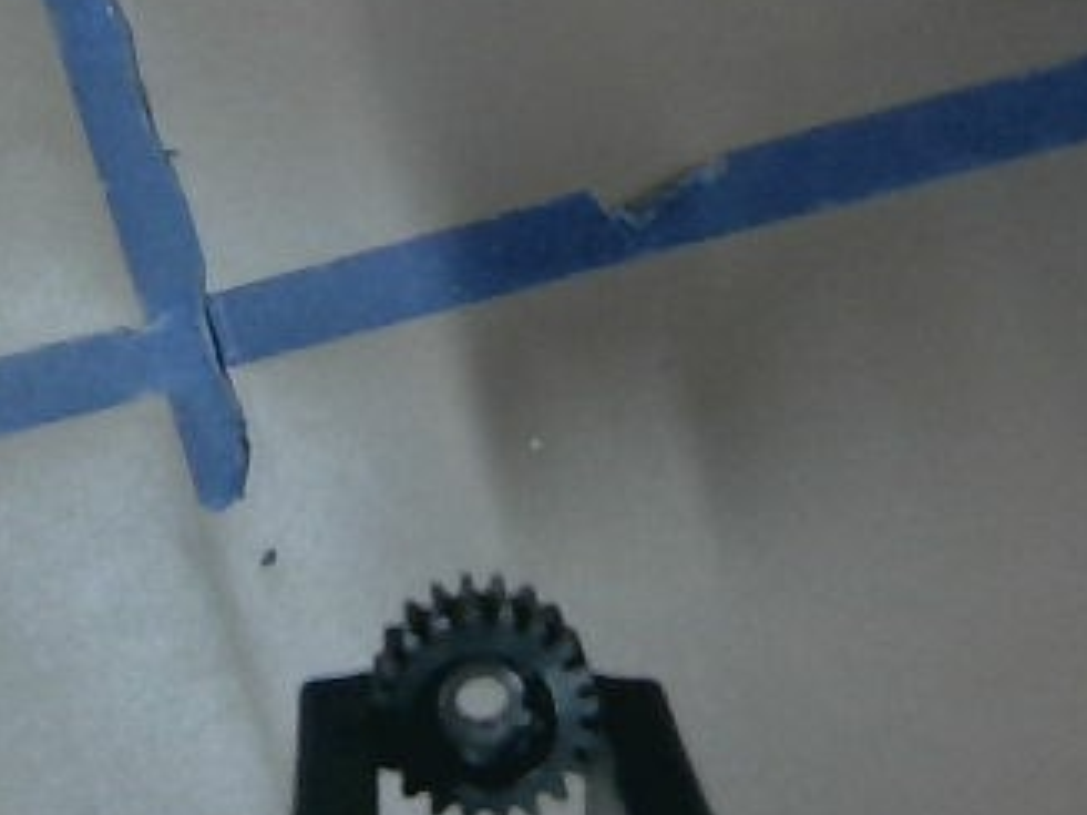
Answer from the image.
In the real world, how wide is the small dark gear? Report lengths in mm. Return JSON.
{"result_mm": 21}

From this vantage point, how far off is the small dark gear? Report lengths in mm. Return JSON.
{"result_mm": 150}

